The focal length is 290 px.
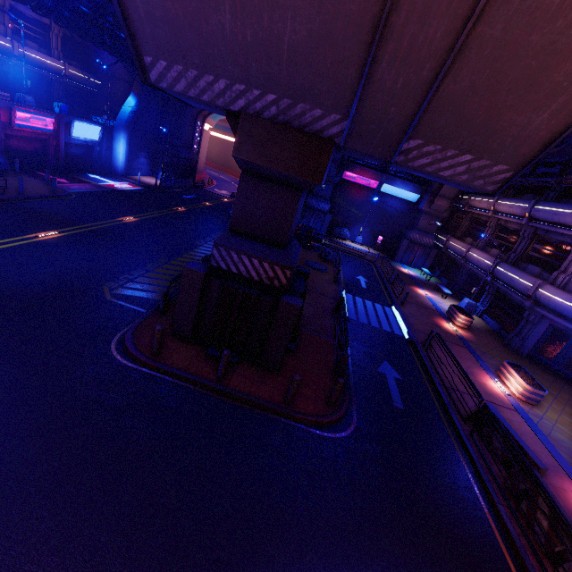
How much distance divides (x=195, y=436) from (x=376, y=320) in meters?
12.7

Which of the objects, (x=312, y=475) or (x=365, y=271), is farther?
(x=365, y=271)

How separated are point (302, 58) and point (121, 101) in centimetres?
3782

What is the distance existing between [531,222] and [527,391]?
13490 mm

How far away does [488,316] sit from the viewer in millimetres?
22766

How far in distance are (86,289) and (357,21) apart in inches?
481

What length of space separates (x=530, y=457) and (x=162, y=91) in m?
15.7

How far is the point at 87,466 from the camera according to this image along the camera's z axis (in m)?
5.92

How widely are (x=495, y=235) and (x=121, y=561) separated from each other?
31.0 metres

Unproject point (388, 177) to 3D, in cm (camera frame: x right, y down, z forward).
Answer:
(1202, -1276, 3359)

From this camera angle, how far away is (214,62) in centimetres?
689

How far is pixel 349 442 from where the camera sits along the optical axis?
844 cm

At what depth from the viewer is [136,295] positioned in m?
12.1

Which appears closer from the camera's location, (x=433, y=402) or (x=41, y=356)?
(x=41, y=356)

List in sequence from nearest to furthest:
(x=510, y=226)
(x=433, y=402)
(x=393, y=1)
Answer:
(x=393, y=1)
(x=433, y=402)
(x=510, y=226)

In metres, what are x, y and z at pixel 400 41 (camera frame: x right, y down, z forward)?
(2.18, -4.64, 5.43)

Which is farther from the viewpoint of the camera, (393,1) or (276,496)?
(276,496)

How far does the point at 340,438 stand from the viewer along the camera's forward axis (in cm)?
849

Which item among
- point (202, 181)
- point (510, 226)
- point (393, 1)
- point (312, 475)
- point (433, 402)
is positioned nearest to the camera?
point (393, 1)

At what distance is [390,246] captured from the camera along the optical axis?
3738 centimetres

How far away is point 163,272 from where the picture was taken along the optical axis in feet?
48.1

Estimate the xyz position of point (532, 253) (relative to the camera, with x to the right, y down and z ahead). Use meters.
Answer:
(17.69, -2.34, 20.55)

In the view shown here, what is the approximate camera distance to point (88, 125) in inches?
1078
